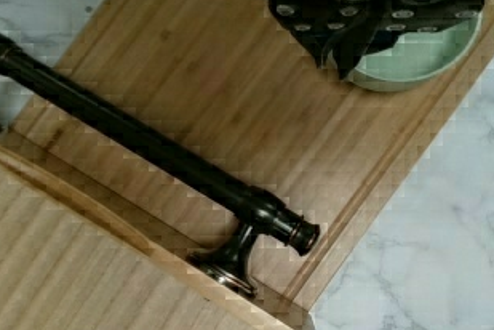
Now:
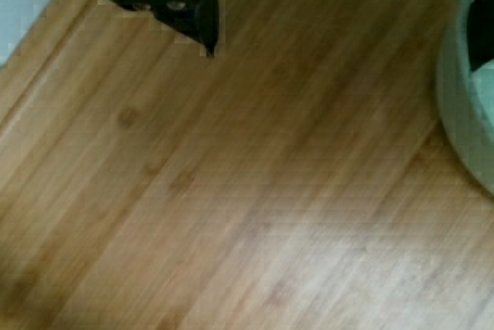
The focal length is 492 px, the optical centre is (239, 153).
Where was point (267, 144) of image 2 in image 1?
[235, 49]
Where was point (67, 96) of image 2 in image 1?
[134, 22]
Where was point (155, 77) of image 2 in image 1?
[180, 14]
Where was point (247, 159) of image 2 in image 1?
[224, 55]
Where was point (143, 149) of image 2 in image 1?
[173, 50]
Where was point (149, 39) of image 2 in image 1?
out of view
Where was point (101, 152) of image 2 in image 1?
[151, 51]
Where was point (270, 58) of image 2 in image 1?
[238, 7]
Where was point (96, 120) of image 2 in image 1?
[149, 35]
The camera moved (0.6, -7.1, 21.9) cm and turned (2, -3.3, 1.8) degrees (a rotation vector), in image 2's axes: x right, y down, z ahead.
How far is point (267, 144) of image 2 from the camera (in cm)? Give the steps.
Match in image 1: (235, 49)
Lens distortion: small
Without the rotation = (235, 49) rotated by (-2, 3.3, -1.8) degrees = (260, 66)
Shift in y = 66 - 144 = -78 px
Pixels from centre = 66 - 153 = -87 px
Depth = (focal length * move down - pixels from centre * move ahead) / shift = (492 * (-7.1) - (-87) * 21.9) / (-78) = (-3493.2 - (-1905.3)) / (-78) = -1587.9 / (-78) = 20.4 cm
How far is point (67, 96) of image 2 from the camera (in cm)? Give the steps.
Match in image 1: (134, 22)
Lens distortion: small
Without the rotation = (134, 22) rotated by (-2, 3.3, -1.8) degrees = (160, 44)
Shift in x = 160 - 67 = 93 px
Pixels from centre = 160 - 239 = -79 px
Depth = (focal length * move right - pixels from centre * move ahead) / shift = (492 * 0.6 - (-79) * 21.9) / 93 = (295.2 - (-1730.1)) / 93 = 2025.3 / 93 = 21.8 cm
